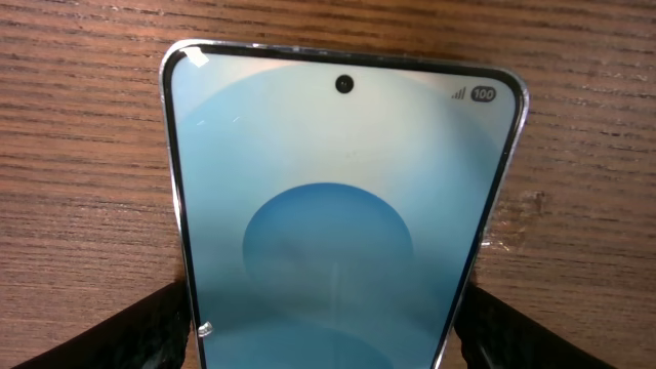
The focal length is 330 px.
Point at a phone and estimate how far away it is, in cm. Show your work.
Location: (340, 149)
Edges: (174, 204), (492, 204)
Size in the image = 492 - 174 = 318 px
Real size ~ 7.2 cm
Distance = focal length * real size / size in the image = 330 * 7.2 / 318 = 7.5 cm
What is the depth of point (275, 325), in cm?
9.1
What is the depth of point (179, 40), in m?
0.068
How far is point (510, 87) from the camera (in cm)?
6.4
